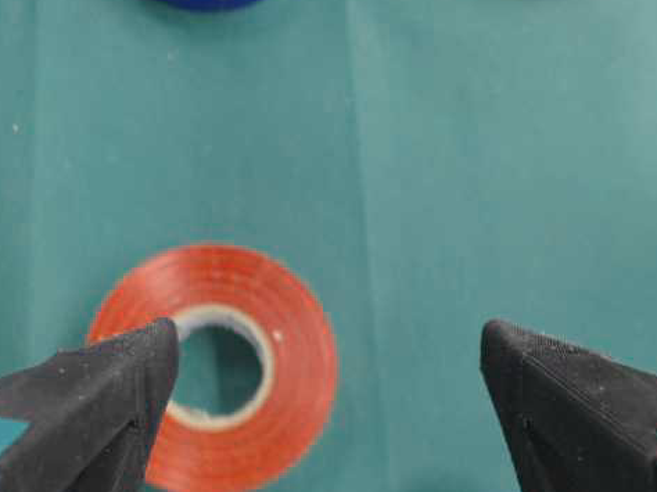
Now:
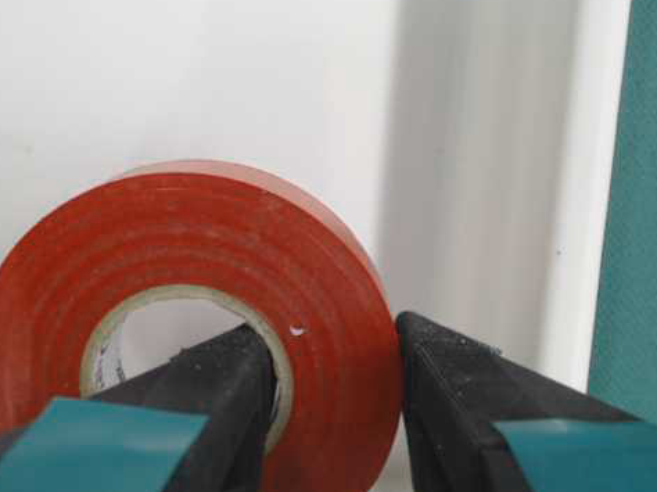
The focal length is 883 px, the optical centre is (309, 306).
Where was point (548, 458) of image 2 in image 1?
on the gripper
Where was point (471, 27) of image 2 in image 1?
out of view
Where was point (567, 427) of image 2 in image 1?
on the gripper
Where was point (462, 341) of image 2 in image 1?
on the gripper
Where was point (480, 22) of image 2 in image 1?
out of view
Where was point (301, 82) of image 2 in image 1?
out of view
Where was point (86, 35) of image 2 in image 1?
out of view
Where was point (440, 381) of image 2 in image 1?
on the gripper
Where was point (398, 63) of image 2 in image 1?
out of view
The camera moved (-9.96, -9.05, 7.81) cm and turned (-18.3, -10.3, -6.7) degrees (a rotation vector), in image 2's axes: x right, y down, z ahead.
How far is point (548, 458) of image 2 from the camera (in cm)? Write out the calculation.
In image 1: it moves with the camera, so can't triangulate
Depth by eye: about 9.9 cm
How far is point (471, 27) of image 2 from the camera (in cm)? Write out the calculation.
In image 1: out of view, so can't triangulate
Depth by eye: about 18.0 cm
